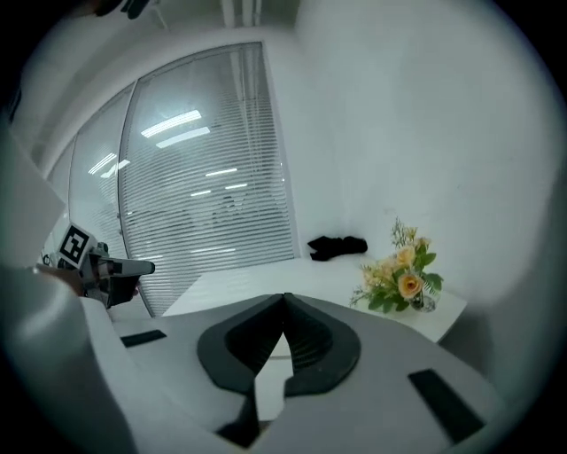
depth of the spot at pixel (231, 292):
43.6 cm
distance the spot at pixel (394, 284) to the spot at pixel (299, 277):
32.2 cm
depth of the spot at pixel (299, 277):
48.0 cm
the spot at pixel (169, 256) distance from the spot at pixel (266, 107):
101.6 cm
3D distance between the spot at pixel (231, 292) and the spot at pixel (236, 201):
42.4 cm
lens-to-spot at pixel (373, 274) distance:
23.4 cm
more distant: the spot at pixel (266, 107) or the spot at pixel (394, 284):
The spot at pixel (266, 107)
